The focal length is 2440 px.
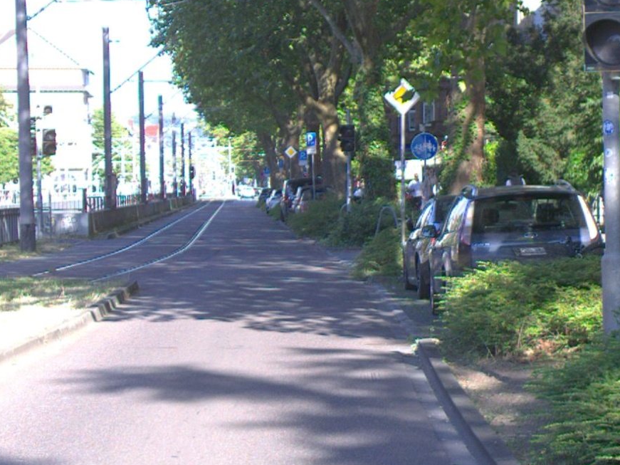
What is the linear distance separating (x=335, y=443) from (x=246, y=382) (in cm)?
378

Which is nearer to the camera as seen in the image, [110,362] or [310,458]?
[310,458]

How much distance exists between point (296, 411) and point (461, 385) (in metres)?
2.27

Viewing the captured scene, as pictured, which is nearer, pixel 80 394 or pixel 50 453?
pixel 50 453

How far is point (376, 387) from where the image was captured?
57.5 feet

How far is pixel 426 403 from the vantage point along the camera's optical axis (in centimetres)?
1646

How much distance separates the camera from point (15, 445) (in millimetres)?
13687

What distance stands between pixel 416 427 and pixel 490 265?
7376 millimetres

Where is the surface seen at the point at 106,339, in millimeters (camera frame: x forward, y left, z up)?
(22002, 1839, -961)

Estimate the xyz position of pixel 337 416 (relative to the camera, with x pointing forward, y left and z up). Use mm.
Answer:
(15650, -178, -1172)

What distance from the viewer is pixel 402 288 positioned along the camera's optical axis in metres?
32.7

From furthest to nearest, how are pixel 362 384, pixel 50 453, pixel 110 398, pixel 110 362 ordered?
1. pixel 110 362
2. pixel 362 384
3. pixel 110 398
4. pixel 50 453

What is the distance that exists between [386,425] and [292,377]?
110 inches

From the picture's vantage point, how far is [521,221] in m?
25.7

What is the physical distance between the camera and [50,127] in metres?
54.7

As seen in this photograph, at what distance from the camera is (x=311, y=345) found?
2189 cm

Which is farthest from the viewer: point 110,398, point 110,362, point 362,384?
point 110,362

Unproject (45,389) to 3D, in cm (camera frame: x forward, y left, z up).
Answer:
(1689, 183, -108)

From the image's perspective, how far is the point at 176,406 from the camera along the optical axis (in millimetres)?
16017

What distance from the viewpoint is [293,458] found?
44.4 feet

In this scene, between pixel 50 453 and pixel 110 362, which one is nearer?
pixel 50 453

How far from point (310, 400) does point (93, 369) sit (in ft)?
7.92

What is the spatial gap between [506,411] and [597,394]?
8.56ft
